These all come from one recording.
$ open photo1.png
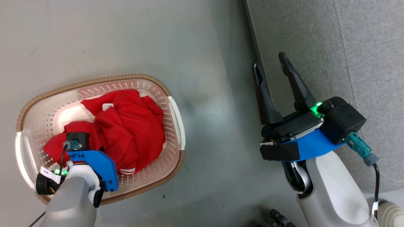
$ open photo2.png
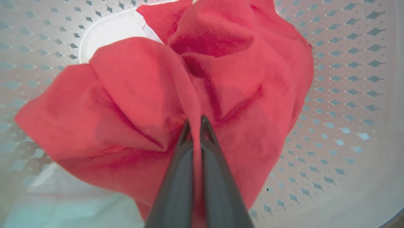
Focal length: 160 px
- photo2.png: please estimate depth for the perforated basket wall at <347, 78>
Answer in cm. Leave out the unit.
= 13.2
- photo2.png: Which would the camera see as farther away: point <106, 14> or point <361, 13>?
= point <106, 14>
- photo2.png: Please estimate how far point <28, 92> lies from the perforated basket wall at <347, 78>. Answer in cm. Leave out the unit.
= 26.9
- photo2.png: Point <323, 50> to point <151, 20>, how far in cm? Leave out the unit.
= 18.2
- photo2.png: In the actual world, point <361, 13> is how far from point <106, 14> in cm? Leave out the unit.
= 22.9
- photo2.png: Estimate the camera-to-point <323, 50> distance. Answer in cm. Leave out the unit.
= 14.6
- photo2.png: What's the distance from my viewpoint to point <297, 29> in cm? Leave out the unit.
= 16.3
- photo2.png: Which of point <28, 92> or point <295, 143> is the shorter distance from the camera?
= point <28, 92>
